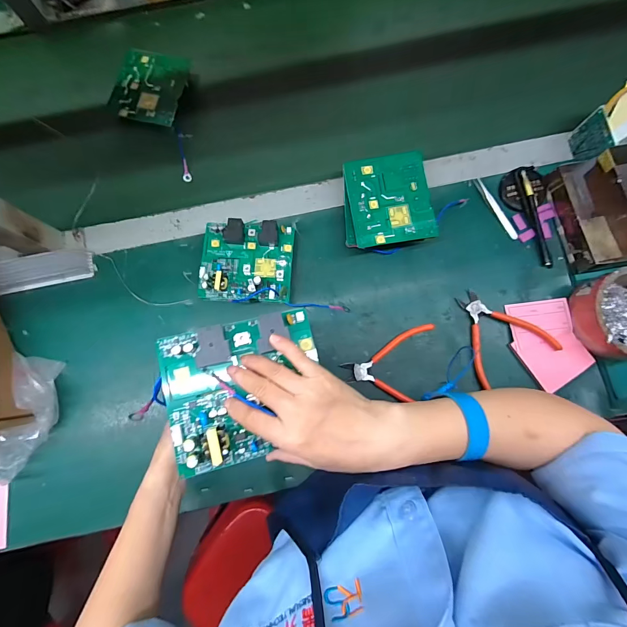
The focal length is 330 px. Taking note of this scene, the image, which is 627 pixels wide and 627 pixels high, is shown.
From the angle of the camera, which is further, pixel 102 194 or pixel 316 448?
pixel 102 194

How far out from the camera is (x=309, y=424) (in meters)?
0.243

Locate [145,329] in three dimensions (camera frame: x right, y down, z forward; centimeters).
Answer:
(-25.0, 2.4, 49.4)

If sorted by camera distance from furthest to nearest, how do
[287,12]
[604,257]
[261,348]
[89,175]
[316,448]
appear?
[287,12], [89,175], [604,257], [261,348], [316,448]

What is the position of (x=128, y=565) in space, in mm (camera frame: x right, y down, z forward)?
(-173, 235, 310)

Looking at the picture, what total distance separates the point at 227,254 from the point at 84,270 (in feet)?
0.720

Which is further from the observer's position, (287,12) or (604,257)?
(287,12)

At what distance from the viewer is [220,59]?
1.899 ft

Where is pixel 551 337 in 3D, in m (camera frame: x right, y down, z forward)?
(0.335, 0.034, 0.467)

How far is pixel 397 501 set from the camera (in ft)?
0.810

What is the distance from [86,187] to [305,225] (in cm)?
34.4

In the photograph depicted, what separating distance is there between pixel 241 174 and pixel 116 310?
295 millimetres

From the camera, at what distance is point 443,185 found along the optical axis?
0.525 meters

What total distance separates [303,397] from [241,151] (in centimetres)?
46.9

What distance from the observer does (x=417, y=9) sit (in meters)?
0.578

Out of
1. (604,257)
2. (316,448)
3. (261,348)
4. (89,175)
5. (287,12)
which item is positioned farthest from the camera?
(287,12)

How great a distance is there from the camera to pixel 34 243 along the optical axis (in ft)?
1.479

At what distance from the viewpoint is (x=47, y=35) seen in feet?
1.956

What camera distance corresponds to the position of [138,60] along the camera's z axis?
553 mm

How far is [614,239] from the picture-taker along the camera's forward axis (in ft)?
1.527

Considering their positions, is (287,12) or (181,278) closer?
(181,278)

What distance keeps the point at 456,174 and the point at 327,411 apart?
18.06 inches

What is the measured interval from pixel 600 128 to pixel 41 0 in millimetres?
927
